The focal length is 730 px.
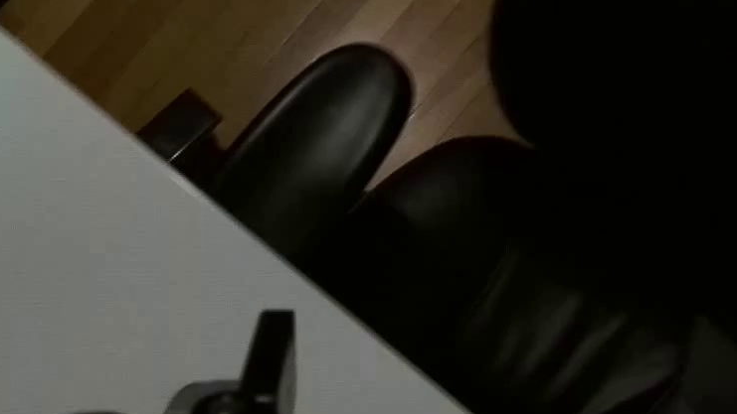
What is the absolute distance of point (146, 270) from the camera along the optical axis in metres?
0.487

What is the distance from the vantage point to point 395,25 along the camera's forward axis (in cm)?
130.3

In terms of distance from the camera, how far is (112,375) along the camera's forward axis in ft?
1.554

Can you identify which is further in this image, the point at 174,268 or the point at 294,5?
the point at 294,5

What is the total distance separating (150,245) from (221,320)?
0.071 metres

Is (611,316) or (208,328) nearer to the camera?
(208,328)

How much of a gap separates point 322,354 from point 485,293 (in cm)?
33.4

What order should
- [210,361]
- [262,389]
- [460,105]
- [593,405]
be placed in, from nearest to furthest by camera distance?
[262,389] → [210,361] → [593,405] → [460,105]

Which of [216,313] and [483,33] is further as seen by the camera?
[483,33]

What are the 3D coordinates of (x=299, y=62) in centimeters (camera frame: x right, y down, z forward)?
(-12.0, -25.1, 129.0)

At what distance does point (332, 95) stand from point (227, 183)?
0.342 ft

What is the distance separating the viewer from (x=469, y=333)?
76.2 cm

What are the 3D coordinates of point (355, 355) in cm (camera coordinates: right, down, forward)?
(-0.9, 9.8, 47.4)

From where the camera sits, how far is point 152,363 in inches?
18.69

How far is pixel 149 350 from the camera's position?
1.563 ft

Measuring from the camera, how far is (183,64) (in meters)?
1.293

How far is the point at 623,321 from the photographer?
0.760m

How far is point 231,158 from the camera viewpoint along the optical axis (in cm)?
56.0

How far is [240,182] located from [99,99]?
33.23 inches

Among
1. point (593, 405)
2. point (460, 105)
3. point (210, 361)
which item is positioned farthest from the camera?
point (460, 105)

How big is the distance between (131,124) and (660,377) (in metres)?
0.938

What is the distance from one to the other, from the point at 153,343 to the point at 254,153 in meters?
0.162

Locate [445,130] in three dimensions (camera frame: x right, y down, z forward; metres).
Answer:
(0.130, -0.129, 1.262)
